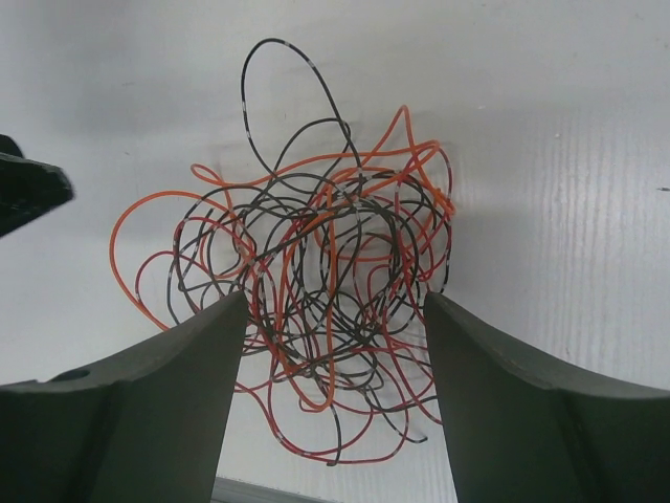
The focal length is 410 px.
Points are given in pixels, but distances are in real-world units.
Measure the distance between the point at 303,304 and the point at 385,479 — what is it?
0.12m

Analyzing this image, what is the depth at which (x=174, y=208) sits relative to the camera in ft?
0.91

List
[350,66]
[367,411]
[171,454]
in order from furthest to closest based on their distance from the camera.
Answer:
[367,411]
[350,66]
[171,454]

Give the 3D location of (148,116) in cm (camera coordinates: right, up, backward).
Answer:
(-13.2, 8.8, -27.7)

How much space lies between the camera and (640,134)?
177 millimetres

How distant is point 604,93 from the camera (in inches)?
7.09

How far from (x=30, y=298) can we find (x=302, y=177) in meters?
0.26

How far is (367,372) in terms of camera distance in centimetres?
23.7

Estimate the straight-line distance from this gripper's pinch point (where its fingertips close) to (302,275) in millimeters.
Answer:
93

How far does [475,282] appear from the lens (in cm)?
20.7

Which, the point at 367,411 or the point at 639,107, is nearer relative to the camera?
the point at 639,107

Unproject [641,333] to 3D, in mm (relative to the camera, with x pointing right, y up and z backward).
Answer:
(134, -39, -186)

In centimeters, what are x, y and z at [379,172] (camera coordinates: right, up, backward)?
(1.9, 4.0, -21.7)

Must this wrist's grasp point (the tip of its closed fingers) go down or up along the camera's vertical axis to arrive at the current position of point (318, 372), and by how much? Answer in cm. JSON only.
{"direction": "down", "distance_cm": 5.5}

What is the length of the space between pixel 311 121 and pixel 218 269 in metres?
0.11

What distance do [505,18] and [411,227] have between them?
0.10 m

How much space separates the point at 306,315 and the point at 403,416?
8.1 cm

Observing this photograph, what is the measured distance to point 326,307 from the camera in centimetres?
23.5

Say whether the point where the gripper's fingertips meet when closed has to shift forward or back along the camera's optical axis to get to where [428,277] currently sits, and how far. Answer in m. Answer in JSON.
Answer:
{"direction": "forward", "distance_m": 0.065}

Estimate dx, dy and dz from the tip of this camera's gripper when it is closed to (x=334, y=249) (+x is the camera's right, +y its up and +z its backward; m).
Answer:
(-0.003, 0.017, -0.080)

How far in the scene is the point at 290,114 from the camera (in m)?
0.24

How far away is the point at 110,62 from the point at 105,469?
0.30m

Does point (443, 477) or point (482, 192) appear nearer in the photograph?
point (482, 192)

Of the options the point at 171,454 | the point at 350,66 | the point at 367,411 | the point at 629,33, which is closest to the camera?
the point at 171,454

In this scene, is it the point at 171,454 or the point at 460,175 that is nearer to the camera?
the point at 171,454

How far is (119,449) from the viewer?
0.07 m

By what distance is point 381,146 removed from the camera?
21.7 centimetres
